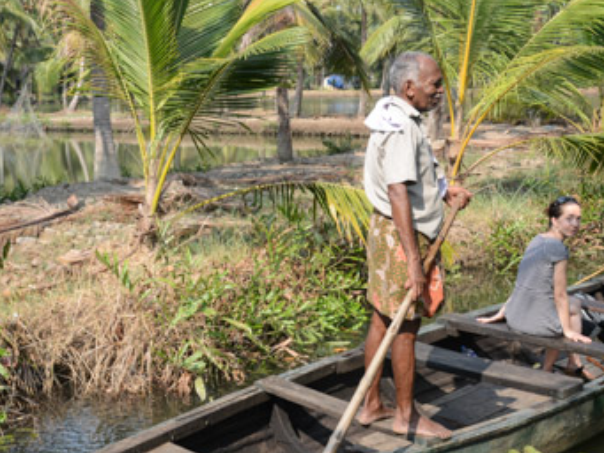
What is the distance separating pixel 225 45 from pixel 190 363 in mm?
2715

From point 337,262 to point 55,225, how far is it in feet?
11.7

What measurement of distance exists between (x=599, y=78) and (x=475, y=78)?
53.1 inches

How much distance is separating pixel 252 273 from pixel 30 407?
2430mm

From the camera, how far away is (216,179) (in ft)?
50.4

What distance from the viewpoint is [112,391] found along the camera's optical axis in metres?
6.50

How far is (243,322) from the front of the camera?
278 inches

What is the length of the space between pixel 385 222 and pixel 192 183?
29.4 feet

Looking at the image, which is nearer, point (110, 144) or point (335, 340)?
point (335, 340)

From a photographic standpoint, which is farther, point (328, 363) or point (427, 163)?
point (328, 363)

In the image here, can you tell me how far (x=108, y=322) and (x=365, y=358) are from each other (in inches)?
89.3

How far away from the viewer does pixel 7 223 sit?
10114mm

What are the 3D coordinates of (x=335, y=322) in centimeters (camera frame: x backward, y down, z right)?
(-808, 90, 30)

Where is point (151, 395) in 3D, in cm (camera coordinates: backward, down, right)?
(-660, 130, -116)

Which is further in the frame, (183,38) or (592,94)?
(592,94)

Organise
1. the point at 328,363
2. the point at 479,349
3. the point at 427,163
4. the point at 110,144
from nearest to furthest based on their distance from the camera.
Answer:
the point at 427,163 < the point at 328,363 < the point at 479,349 < the point at 110,144

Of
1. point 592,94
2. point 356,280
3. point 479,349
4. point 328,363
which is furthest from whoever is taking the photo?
point 592,94

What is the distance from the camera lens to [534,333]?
5.97 m

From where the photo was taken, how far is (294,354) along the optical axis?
24.1 feet

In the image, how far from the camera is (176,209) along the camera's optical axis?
10.7 m

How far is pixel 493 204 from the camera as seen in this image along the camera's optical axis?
12.1m

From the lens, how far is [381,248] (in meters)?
4.59

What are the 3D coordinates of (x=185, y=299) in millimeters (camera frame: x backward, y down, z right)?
(-6998, 595, -948)
